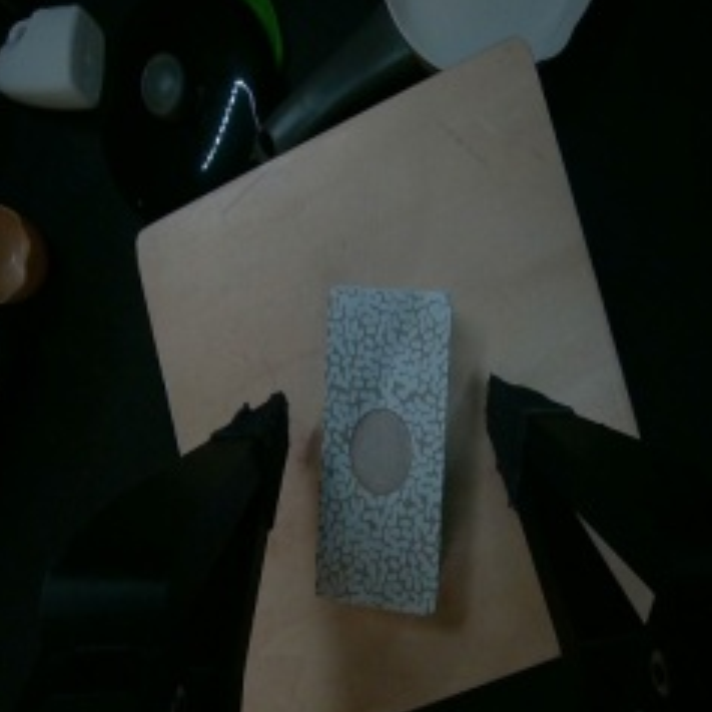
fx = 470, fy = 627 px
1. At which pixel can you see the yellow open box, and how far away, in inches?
No yellow open box in view, so I can't say.
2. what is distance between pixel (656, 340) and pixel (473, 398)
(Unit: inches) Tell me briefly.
Straight-line distance, pixel (656, 340) to pixel (473, 398): 6.3in.
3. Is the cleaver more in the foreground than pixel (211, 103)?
This image doesn't seem to have a cleaver in it.
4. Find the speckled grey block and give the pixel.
(386, 488)
